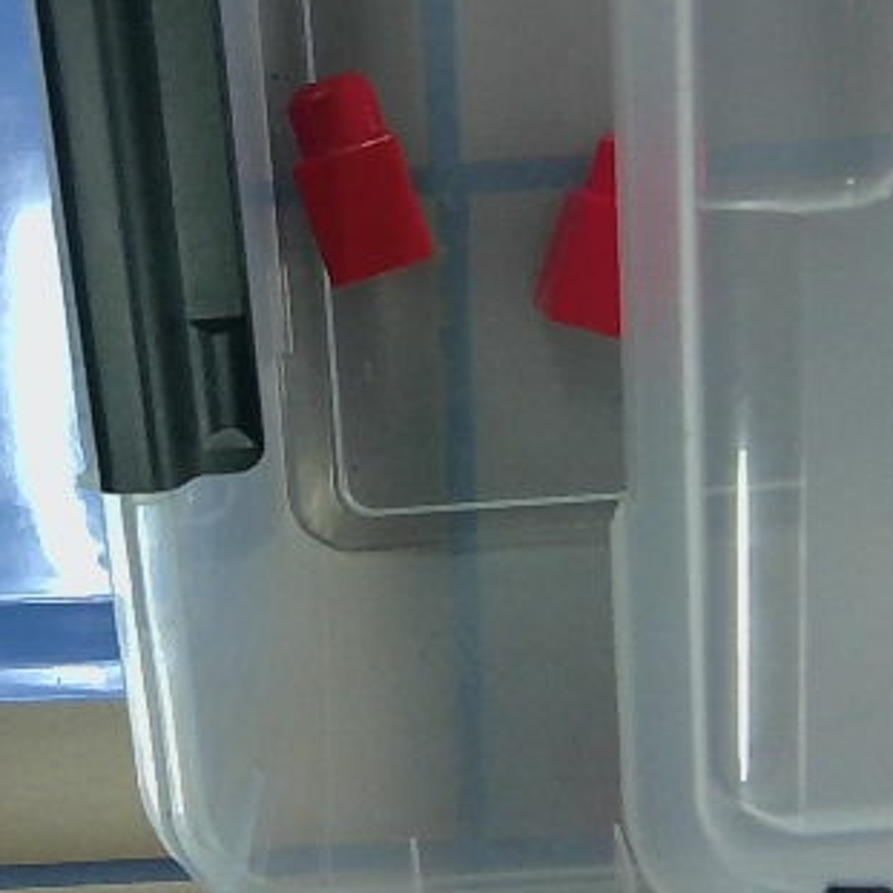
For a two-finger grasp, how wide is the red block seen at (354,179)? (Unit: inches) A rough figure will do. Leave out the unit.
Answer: 1
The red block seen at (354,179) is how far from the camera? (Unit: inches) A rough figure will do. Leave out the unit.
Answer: 15
